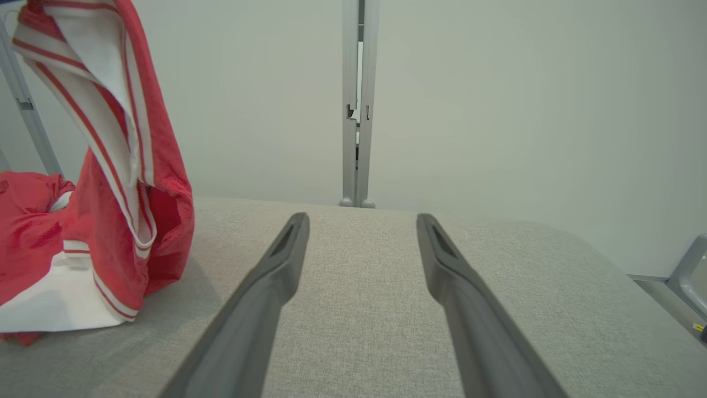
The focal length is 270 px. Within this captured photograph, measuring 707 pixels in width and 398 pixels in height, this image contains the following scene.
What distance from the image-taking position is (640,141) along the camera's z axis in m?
0.60

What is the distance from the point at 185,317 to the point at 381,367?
17.8 centimetres

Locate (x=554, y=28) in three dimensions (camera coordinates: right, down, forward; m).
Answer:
(0.412, -0.349, 0.539)

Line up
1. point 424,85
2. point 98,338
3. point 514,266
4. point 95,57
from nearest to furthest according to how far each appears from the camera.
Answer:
point 95,57, point 98,338, point 514,266, point 424,85

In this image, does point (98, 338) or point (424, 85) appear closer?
point (98, 338)

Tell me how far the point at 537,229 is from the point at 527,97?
334 mm

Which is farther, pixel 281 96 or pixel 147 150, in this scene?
pixel 281 96

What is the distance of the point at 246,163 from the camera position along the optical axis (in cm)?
75.3

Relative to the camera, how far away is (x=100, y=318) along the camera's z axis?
0.760ft

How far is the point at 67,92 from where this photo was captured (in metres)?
0.16

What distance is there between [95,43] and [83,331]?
235 millimetres

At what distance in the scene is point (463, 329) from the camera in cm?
6.6

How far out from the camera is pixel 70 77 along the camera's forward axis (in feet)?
0.51

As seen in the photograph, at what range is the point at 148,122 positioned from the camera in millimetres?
169

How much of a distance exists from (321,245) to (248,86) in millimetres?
510

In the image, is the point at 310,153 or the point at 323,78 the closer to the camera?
the point at 323,78

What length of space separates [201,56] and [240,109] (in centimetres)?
14.8

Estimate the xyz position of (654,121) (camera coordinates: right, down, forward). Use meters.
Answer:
(0.683, -0.173, 0.583)

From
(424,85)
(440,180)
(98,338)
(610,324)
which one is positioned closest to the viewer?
(98,338)

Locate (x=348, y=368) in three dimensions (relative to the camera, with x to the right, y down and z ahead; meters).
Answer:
(-0.004, 0.133, 0.209)

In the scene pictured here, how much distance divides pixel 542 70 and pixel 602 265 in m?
0.43

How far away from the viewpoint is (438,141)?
2.194ft

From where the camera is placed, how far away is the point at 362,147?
2.297 ft
